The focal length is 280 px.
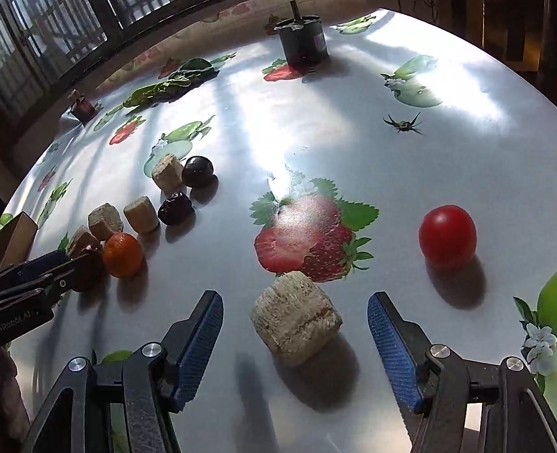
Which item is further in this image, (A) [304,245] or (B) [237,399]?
(A) [304,245]

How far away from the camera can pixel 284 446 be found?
94 millimetres

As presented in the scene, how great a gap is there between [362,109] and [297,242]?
0.140m

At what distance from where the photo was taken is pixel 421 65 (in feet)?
0.715

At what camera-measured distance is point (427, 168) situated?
158 mm

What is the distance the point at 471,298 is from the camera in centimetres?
10.5

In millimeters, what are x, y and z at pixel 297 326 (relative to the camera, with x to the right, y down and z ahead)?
(7, 38, 98)

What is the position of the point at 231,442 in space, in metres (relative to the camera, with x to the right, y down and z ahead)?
(-0.024, 0.103, 0.100)

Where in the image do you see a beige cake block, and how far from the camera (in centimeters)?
(296,324), 9.9 centimeters

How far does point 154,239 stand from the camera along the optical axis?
7.72 inches

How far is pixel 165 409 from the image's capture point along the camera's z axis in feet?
0.188

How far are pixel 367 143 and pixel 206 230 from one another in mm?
131

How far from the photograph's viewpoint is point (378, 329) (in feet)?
0.322

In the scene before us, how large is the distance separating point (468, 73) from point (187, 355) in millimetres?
273

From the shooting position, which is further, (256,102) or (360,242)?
(256,102)

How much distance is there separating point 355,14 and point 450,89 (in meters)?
0.389

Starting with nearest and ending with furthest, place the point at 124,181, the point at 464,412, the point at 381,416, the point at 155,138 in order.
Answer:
the point at 464,412 < the point at 381,416 < the point at 124,181 < the point at 155,138

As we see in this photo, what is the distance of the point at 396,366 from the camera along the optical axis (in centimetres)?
7.7
